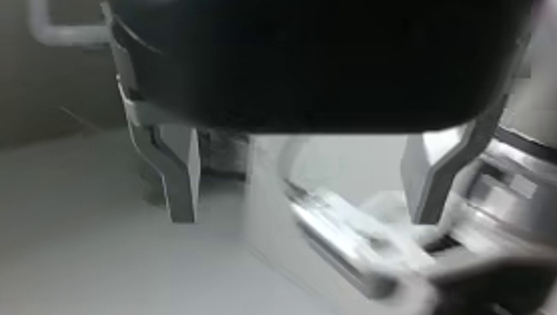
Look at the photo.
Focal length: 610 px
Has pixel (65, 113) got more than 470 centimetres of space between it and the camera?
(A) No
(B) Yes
(A) No
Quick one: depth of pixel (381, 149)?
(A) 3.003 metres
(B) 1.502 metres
(B) 1.502 metres
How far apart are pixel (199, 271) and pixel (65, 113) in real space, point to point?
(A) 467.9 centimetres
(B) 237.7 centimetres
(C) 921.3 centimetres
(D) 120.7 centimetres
(D) 120.7 centimetres
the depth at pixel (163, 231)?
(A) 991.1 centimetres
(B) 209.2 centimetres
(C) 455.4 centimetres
(B) 209.2 centimetres
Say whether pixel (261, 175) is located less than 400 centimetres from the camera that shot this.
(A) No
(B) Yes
(B) Yes
